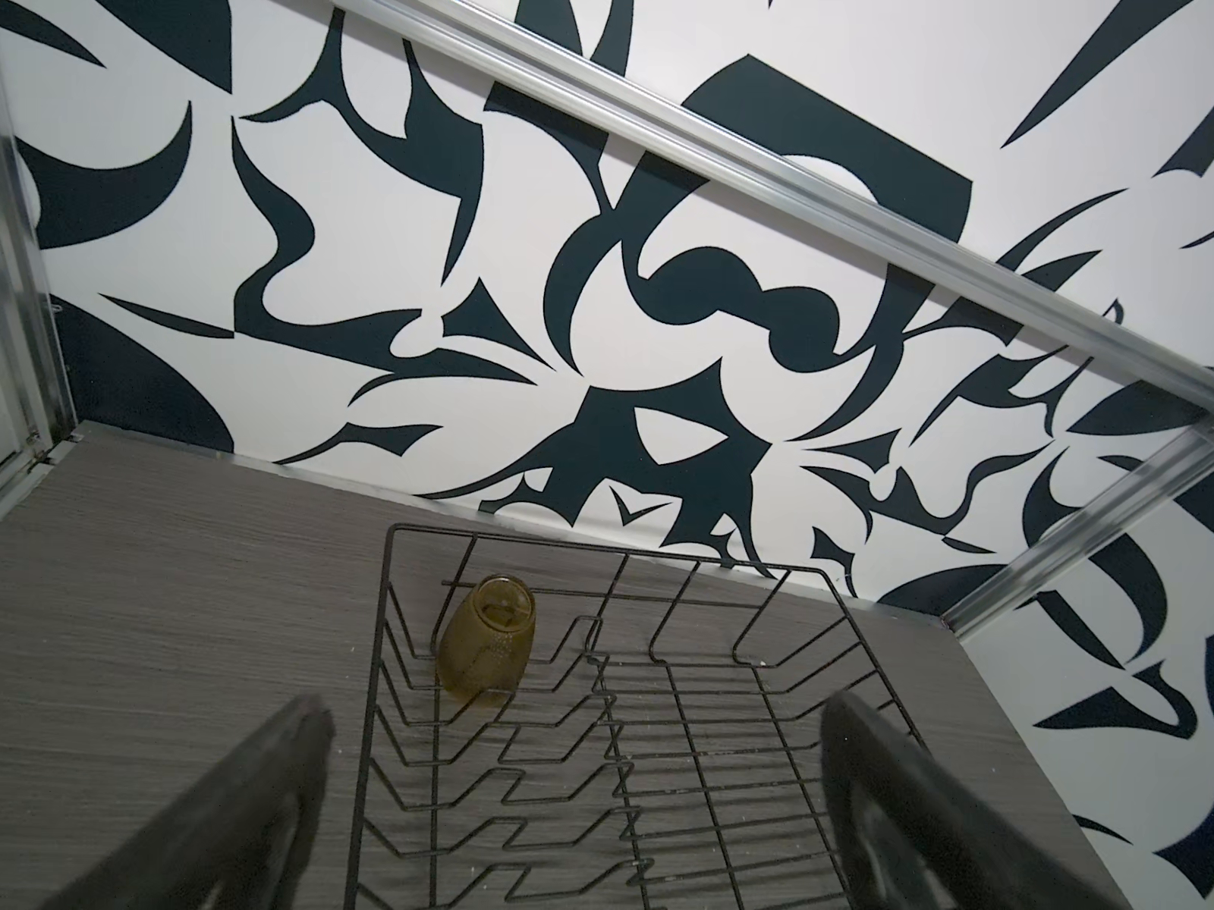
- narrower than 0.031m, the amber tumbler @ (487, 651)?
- nope
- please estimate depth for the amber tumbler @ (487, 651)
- I'd estimate 14.8in.
